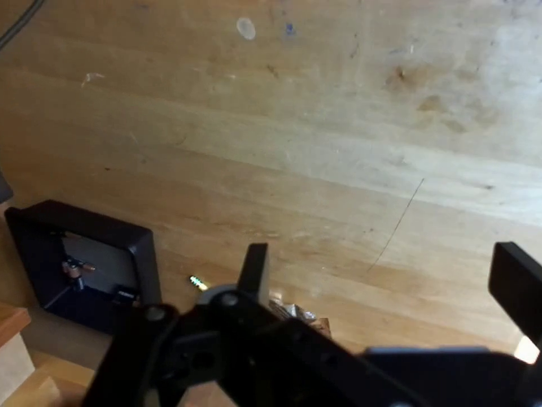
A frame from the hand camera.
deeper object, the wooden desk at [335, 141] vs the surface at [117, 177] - the surface at [117, 177]
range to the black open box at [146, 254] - 492 millimeters
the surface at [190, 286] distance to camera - 529 millimeters
